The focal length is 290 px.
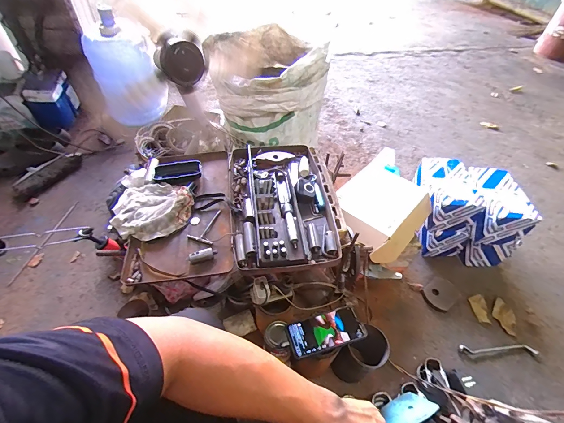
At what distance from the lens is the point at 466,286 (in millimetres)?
961

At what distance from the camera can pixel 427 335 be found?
2.773 feet

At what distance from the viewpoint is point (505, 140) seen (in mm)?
1506

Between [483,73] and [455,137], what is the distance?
881 millimetres

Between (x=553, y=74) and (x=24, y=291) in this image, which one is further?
(x=553, y=74)

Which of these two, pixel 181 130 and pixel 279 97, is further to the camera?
pixel 181 130

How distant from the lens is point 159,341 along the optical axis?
0.299m

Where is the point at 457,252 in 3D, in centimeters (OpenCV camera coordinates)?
(60.0, 14.1, 100.4)

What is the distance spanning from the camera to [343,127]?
1.516 meters

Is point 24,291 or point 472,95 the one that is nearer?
point 24,291

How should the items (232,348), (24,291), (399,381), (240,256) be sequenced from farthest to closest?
(24,291), (399,381), (240,256), (232,348)

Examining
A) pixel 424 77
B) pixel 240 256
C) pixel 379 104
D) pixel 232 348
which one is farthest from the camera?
pixel 424 77

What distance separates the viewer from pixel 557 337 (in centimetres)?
86.6

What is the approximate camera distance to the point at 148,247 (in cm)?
59.3

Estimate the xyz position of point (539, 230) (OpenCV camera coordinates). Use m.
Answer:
(0.990, 0.072, 1.134)

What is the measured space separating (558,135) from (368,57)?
121.5 centimetres

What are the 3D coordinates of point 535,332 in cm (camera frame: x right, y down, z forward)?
(75.5, 35.9, 87.6)

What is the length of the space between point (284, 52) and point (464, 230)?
0.834 meters

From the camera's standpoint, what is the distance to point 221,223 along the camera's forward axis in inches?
24.67

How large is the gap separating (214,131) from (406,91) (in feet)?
4.817

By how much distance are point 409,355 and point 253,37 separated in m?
1.055

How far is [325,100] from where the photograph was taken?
65.62 inches

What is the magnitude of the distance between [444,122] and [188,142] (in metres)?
1.384
